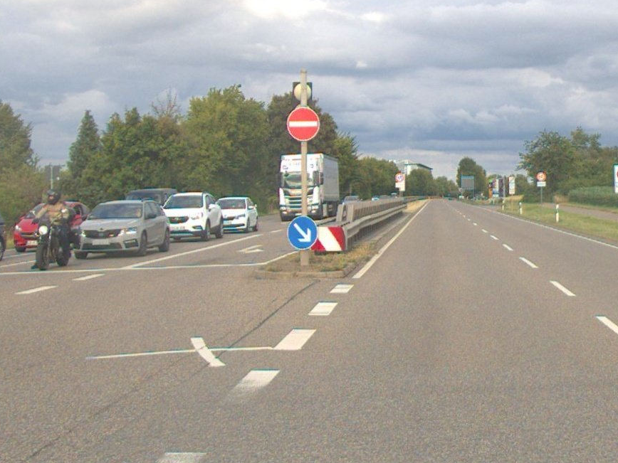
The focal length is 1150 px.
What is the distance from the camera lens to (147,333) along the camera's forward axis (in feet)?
44.1

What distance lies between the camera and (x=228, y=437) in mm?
7588

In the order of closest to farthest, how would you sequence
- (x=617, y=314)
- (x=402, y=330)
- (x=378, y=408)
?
(x=378, y=408), (x=402, y=330), (x=617, y=314)

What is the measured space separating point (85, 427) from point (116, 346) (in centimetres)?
432

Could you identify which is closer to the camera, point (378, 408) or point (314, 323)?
point (378, 408)

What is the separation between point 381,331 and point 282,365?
8.95ft

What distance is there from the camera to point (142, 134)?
233 feet

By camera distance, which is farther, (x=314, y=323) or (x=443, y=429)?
(x=314, y=323)

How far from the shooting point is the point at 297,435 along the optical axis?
7647 millimetres

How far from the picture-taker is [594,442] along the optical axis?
717 centimetres

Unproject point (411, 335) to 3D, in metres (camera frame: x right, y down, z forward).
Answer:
(1.15, 1.12, 12.92)

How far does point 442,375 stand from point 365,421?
204 cm

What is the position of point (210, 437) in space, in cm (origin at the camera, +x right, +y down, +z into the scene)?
(-61, 125, 751)

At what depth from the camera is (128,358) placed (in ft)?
37.3

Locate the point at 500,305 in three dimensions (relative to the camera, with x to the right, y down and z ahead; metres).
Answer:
(2.70, 1.00, 16.18)

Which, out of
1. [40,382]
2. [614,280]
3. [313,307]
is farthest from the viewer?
[614,280]

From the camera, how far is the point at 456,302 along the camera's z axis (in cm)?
1650

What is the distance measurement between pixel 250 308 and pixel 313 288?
2861mm

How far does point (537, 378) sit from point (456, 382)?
28.6 inches

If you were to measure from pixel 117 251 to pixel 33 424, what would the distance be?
2232cm

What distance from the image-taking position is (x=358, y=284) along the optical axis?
19518 mm

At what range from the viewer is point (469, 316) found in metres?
14.7
